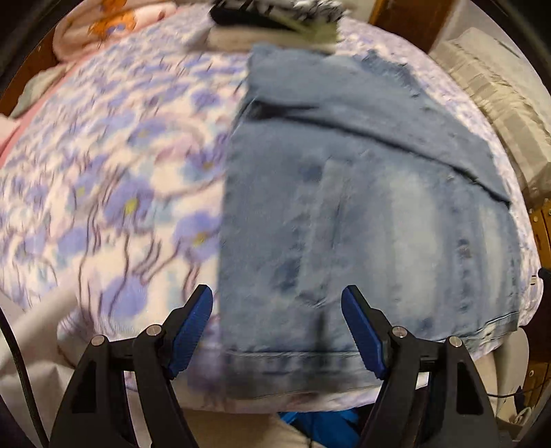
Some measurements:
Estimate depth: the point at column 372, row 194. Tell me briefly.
0.177 m from the camera.
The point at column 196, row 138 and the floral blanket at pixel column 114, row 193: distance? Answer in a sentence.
My estimate is 0.099 m.
